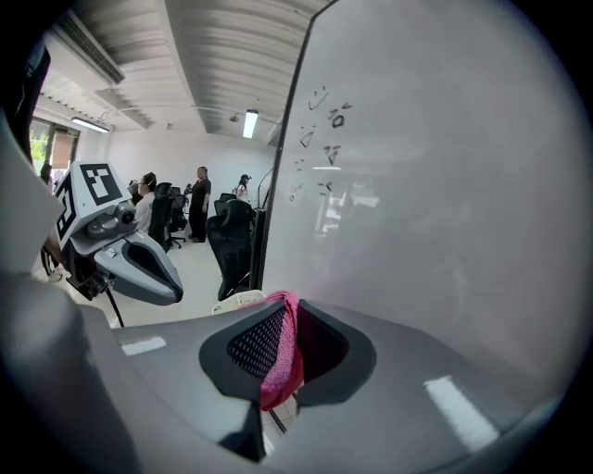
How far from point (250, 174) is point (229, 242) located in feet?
9.780

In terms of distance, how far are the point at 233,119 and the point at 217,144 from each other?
128.5 cm

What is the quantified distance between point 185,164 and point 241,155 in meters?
1.449

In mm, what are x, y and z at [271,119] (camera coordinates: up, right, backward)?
(2324, -426, -2364)

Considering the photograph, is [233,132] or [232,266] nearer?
[232,266]

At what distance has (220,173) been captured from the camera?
3.124 metres

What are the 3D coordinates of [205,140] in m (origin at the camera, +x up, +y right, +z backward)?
(2.400, -2.231, -2.829)

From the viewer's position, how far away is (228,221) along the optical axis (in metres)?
0.890

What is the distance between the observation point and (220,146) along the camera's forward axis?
2.982m

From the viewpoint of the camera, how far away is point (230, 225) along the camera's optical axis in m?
0.905

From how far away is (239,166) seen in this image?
3224 mm

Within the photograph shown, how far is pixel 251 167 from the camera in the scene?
3.311m

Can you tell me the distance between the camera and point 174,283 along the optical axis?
0.442ft

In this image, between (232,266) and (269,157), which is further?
(269,157)

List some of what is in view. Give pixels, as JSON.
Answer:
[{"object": "cloth", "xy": [281, 360]}]

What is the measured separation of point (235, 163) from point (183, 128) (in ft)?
5.708

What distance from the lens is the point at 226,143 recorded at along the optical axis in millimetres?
3018

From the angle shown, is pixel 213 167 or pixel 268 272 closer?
pixel 268 272
